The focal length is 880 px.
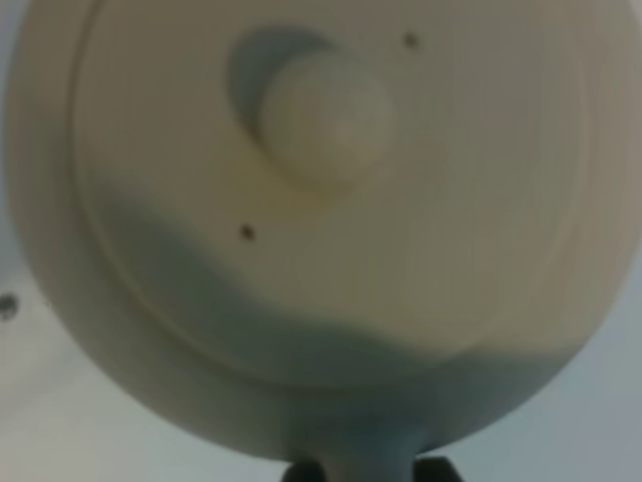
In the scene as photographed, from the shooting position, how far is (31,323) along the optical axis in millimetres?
244

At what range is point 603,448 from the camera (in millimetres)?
429

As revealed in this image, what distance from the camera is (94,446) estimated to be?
0.297 metres

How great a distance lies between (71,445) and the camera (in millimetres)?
287

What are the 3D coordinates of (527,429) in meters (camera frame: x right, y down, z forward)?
(0.105, 0.096, 0.443)

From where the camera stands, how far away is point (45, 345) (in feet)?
0.827

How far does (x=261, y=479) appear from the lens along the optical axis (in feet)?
1.338

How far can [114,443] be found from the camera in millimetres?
304

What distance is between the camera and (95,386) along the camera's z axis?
0.916 feet

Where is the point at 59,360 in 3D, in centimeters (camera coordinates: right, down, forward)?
(-7.7, 3.5, 26.0)

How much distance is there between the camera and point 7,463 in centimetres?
27.0
